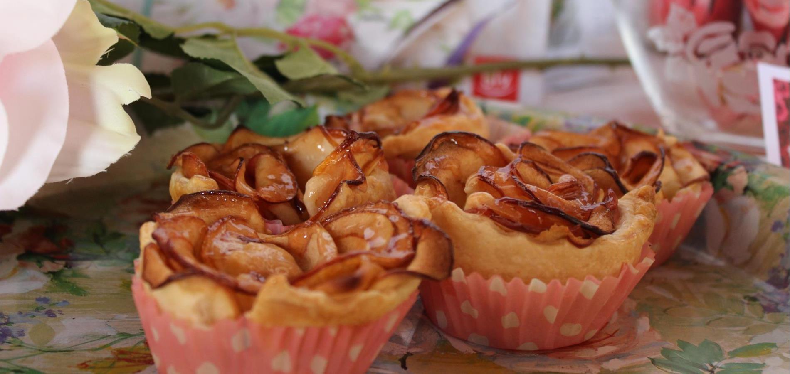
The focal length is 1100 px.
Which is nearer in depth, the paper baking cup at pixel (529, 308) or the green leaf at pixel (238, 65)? The paper baking cup is closer to the camera.
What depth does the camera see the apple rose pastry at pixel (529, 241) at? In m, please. Estimated at 0.305 metres.
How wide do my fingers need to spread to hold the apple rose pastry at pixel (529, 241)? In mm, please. Approximately 68 millimetres.
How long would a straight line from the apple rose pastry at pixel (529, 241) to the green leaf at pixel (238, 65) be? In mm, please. 138 millimetres
